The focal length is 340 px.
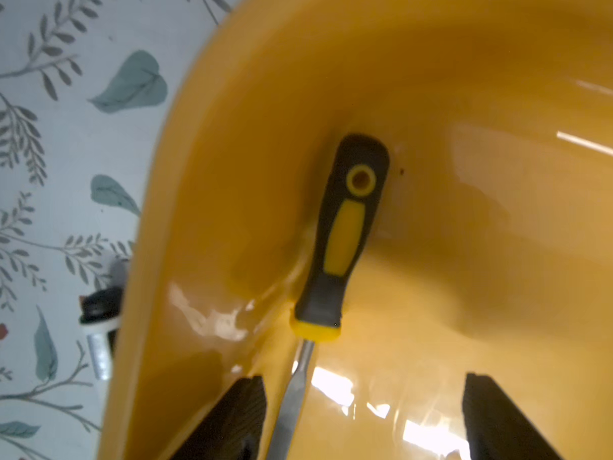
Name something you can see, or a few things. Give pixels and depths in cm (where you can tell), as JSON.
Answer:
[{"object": "small black-and-white cap", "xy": [99, 313], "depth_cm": 13.8}, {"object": "mustard-yellow storage box", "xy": [242, 56]}]

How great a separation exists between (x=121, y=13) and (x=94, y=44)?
0.051ft

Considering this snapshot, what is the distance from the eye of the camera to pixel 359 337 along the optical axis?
120 millimetres

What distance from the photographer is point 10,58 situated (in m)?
0.14

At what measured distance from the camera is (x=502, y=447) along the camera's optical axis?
66 millimetres

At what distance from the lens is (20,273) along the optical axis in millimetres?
166

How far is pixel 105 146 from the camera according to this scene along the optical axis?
0.452 ft

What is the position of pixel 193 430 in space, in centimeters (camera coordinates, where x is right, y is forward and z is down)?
(-2.4, 8.3, 4.1)

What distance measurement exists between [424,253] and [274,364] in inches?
2.48

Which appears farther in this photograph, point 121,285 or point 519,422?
point 121,285

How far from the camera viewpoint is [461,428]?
0.379 feet

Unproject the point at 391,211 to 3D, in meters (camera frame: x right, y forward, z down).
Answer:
(0.028, 0.107, -0.006)

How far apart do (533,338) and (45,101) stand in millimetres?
191

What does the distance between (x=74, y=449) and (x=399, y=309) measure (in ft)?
0.54

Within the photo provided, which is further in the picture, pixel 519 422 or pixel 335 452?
pixel 335 452

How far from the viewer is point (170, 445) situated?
0.08 metres

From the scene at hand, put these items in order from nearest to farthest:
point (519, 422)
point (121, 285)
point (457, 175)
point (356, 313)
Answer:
point (519, 422) → point (457, 175) → point (356, 313) → point (121, 285)

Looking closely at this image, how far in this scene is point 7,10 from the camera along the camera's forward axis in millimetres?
138
